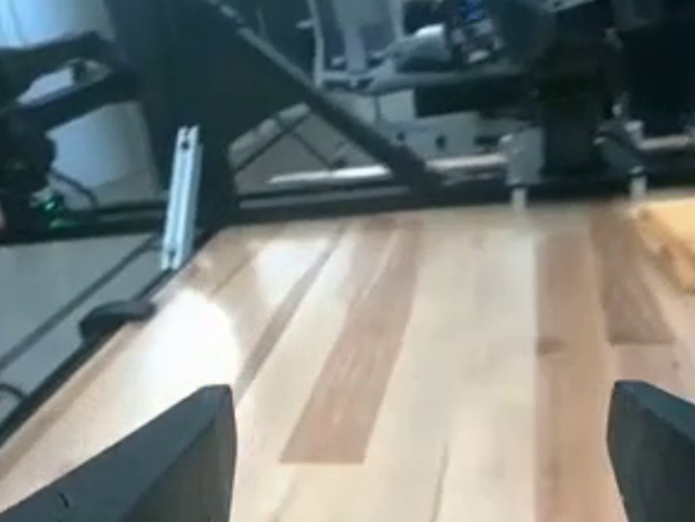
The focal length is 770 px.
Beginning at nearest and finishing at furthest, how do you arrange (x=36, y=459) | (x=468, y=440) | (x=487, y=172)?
(x=468, y=440) → (x=36, y=459) → (x=487, y=172)

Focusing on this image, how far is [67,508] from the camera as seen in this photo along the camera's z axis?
0.068 metres

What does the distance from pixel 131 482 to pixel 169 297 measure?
59.7cm

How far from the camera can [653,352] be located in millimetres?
450

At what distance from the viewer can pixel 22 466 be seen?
0.448m

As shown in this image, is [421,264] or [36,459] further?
[421,264]

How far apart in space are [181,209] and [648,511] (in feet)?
2.259

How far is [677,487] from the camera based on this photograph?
87 mm

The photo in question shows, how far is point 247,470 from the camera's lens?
407 millimetres

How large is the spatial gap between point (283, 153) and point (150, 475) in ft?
2.758

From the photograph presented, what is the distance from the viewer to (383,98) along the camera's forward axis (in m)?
1.152

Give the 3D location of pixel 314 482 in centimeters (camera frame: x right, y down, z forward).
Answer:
(-1.7, 11.3, 38.9)

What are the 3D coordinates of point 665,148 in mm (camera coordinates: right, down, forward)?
(312, -110, 756)

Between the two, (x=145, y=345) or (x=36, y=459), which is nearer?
(x=36, y=459)

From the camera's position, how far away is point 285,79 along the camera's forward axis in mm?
752

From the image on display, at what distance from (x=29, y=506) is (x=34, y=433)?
45.4 cm

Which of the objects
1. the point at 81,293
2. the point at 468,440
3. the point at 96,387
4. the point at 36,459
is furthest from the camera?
the point at 81,293

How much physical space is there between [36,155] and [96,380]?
16.52 inches

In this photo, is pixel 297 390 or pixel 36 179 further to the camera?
pixel 36 179

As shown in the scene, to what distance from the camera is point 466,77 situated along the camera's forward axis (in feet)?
3.523

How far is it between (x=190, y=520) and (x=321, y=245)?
0.635m

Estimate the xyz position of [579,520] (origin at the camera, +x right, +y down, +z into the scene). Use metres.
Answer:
(0.102, 0.114, 0.334)

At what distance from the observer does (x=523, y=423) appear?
0.406m
